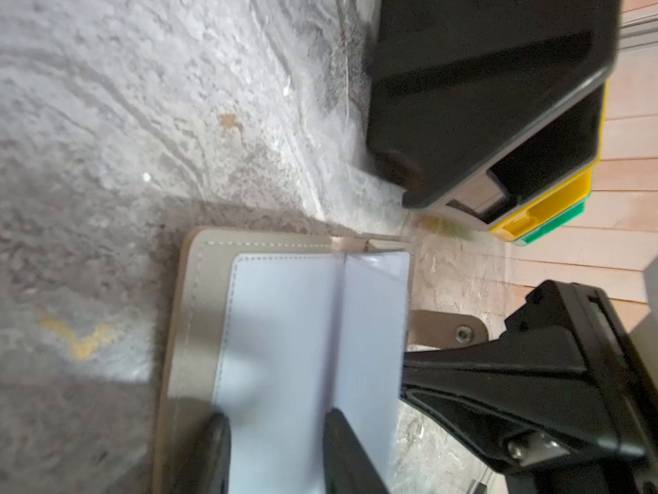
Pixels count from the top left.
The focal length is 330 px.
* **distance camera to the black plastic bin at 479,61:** 12.6 centimetres
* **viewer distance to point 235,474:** 9.8 centimetres
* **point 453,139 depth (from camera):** 13.3 centimetres
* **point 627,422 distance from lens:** 14.6 centimetres
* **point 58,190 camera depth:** 5.7 centimetres
